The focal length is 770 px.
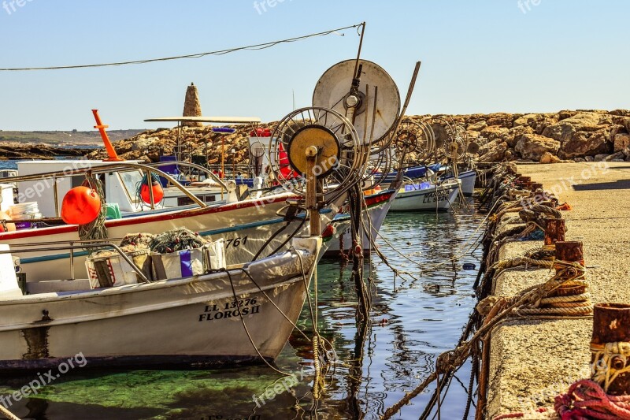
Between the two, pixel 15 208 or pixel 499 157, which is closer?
pixel 15 208

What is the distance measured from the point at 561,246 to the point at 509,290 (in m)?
1.51

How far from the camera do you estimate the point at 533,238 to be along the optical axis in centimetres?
1030

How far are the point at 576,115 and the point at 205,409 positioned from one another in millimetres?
55923

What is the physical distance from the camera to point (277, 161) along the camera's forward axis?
9.41 meters

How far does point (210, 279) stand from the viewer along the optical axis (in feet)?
27.8

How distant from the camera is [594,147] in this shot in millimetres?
46906

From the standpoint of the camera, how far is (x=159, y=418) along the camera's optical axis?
7.40 metres

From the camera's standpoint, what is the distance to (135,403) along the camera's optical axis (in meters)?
7.86

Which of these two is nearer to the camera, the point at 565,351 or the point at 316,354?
the point at 565,351

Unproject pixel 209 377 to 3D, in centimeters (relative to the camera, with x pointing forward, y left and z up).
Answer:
(865, 118, -188)

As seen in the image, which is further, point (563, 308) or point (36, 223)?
point (36, 223)

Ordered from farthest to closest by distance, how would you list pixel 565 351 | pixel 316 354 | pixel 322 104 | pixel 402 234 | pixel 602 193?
1. pixel 402 234
2. pixel 602 193
3. pixel 322 104
4. pixel 316 354
5. pixel 565 351

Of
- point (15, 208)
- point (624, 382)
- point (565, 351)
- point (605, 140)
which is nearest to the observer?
point (624, 382)

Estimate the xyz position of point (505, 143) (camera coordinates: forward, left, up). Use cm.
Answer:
(5328, -1316, 463)

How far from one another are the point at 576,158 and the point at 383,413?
4229cm

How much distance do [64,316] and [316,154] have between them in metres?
3.34

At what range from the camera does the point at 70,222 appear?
1029cm

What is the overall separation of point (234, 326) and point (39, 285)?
3081 millimetres

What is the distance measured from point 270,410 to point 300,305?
1806 millimetres

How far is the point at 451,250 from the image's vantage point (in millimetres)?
19859

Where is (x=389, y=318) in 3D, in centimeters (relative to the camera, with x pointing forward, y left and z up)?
(1198, -116, -169)

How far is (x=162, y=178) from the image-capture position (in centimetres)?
2405
